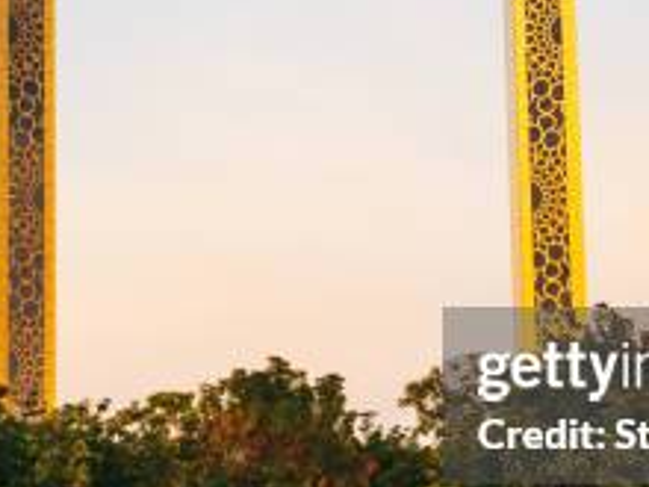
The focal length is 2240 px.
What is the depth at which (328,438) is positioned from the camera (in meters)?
58.2

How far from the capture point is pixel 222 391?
195 ft

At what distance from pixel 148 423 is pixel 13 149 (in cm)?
834

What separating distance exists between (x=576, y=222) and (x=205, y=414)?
1115 cm

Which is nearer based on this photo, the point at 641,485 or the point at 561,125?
the point at 641,485

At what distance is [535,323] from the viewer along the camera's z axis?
5846 centimetres

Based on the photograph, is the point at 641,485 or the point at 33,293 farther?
the point at 33,293

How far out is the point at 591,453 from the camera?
52157mm

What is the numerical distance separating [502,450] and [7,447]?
12.6 metres

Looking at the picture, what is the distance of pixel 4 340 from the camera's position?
59.4 metres

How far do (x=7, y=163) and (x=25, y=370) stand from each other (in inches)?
223

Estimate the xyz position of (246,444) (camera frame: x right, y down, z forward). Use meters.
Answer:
(-2.02, 5.18, 57.91)

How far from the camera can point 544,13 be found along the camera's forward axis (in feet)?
201

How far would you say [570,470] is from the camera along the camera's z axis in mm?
52439

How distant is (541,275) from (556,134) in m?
4.02

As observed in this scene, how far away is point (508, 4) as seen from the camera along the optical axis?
61.6 m

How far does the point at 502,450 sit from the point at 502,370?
2.01 m

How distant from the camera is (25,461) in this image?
187 ft

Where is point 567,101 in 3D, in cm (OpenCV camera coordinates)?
(661, -385, 6082)

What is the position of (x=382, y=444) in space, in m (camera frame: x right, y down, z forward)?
(1.52, 5.32, 59.48)
